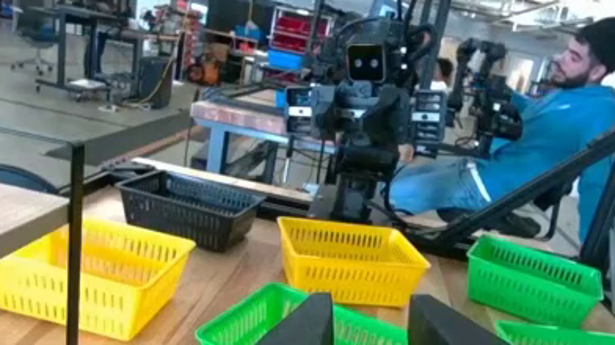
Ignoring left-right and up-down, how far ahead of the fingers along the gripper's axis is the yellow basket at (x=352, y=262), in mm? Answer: The yellow basket at (x=352, y=262): 387 millimeters.
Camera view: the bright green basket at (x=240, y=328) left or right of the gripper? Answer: Looks like left.
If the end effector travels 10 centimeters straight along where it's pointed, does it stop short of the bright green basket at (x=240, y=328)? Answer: yep
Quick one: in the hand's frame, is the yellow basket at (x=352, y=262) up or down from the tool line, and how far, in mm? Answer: The gripper should go 156 millimeters down.
